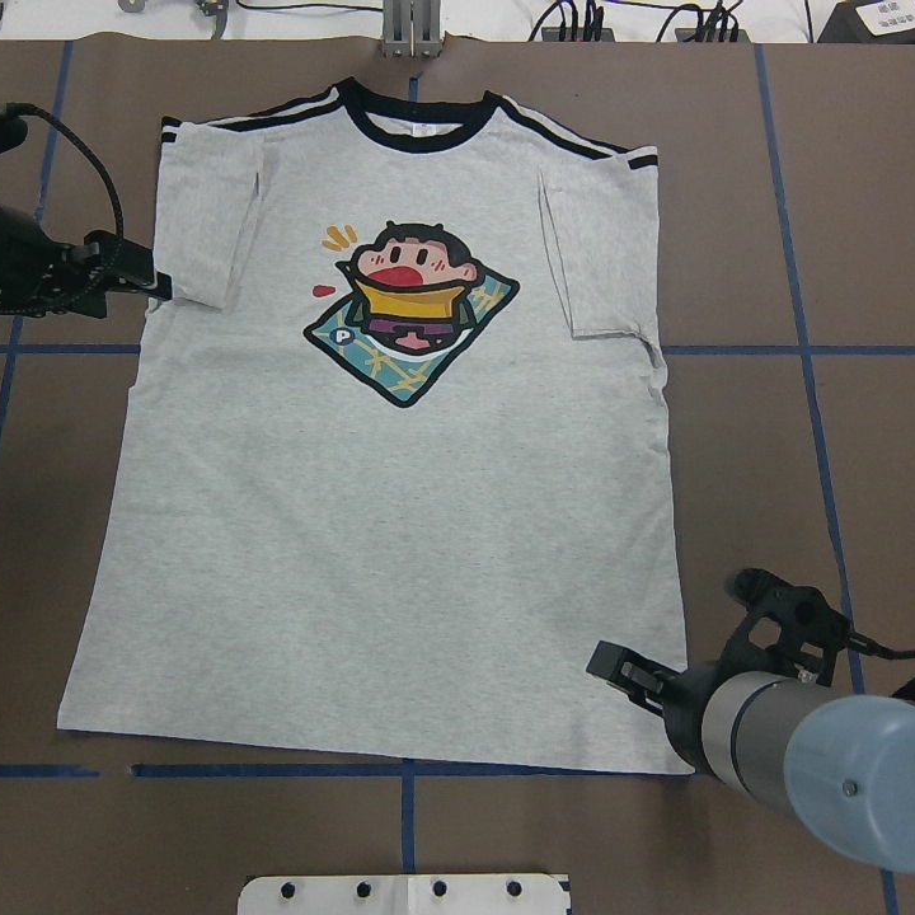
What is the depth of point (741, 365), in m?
0.898
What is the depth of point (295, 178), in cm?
97.0
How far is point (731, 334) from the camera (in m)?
0.908
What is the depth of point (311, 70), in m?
1.027
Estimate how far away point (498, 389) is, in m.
0.881
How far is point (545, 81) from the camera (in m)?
1.023
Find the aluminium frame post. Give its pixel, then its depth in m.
(411, 27), 0.987 m
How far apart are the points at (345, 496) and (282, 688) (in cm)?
18.3
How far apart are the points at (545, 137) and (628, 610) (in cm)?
52.4
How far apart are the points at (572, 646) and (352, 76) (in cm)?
67.6
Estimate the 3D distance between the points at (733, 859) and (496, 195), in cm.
68.5
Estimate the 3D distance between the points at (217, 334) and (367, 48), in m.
0.397
